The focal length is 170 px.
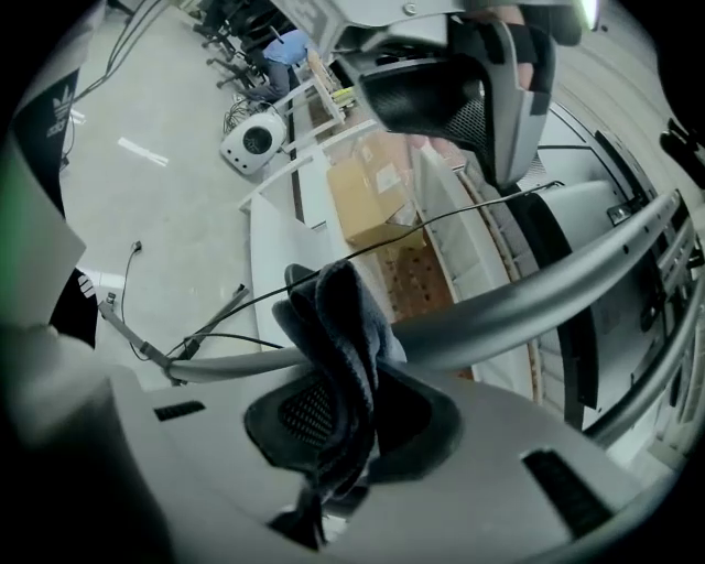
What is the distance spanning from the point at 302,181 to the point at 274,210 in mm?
1006

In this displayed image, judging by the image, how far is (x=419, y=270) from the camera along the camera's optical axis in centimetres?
106.9

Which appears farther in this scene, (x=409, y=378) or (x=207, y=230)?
(x=207, y=230)

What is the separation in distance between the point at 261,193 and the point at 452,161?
135.4 cm

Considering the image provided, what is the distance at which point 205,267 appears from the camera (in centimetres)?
61.6

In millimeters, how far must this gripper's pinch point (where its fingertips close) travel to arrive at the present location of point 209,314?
787

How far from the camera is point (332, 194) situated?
1.931 feet

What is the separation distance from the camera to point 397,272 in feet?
3.69

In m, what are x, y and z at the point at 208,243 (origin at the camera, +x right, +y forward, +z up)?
(-0.722, 0.656, 0.172)

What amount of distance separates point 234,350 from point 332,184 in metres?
0.84

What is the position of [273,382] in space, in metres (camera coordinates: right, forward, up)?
(-0.038, 0.065, -0.048)

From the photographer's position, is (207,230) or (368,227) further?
(207,230)

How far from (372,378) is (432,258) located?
3.619 ft

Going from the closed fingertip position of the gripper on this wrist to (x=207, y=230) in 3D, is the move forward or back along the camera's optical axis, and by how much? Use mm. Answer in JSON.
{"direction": "forward", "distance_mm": 557}

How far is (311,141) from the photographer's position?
177.4cm

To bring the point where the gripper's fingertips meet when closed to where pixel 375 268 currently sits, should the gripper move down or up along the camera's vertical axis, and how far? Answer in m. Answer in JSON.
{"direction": "up", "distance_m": 0.113}

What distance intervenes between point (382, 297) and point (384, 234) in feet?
1.53

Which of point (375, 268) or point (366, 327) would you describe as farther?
point (375, 268)

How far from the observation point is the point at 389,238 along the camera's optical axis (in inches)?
21.75

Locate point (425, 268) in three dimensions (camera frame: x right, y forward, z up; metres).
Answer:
(0.466, 1.053, 0.070)

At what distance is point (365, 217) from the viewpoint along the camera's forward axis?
1.679 feet

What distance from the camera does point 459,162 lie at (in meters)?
0.97

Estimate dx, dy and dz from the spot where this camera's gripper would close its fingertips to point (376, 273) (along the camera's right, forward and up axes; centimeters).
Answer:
(12.2, 80.9, 8.1)

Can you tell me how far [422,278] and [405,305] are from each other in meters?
0.21

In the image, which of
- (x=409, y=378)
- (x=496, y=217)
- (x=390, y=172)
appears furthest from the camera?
(x=496, y=217)

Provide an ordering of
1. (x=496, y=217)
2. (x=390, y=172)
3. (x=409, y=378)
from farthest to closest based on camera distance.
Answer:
(x=496, y=217) > (x=390, y=172) > (x=409, y=378)

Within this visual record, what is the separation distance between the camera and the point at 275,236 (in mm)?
865
